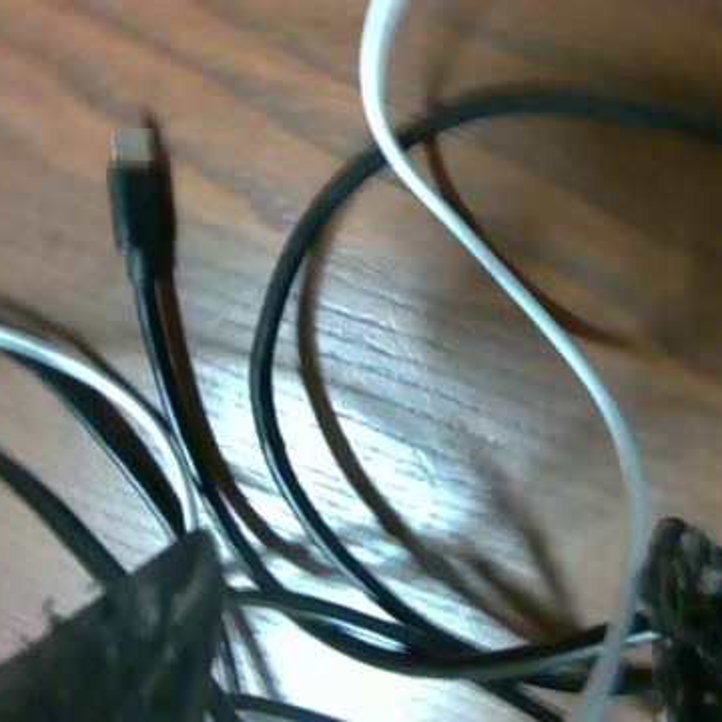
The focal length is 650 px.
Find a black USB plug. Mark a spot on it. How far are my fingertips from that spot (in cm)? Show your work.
Where the fingertips would meet: pixel (419, 597), depth ~ 9.5 cm
Black USB plug: pixel (143, 217), depth ~ 14.5 cm
Forward = object depth - fingertip depth = 14.5 - 9.5 = 5.0 cm
Right of the fingertips ~ -6.2 cm
Down from the fingertips ~ -6.6 cm
Total distance = sqrt(forward**2 + right**2 + down**2) = sqrt(5.0**2 + (-6.2)**2 + (-6.6)**2) = 10.3 cm
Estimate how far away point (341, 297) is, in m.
0.144
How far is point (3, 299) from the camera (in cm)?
15.8
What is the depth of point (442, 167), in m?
0.135
